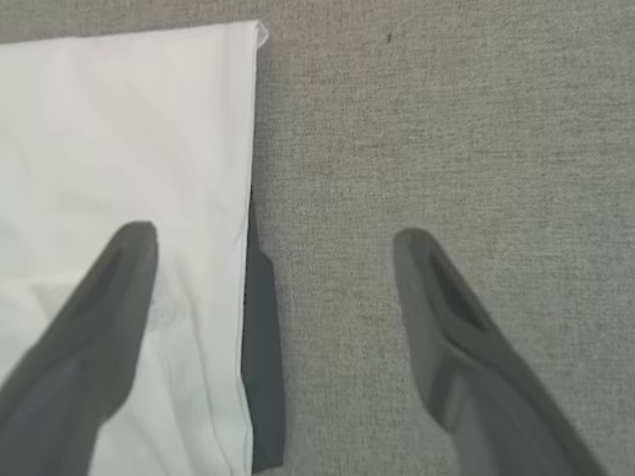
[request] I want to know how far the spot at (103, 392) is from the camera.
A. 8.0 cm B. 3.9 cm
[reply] A
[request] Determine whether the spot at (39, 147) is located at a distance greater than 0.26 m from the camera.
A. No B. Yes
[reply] A
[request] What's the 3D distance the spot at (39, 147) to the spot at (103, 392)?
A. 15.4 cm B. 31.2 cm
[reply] A
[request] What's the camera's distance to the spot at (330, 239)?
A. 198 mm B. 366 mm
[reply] A
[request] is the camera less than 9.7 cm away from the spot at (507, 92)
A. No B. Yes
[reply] A
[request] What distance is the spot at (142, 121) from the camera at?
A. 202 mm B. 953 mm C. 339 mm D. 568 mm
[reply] A
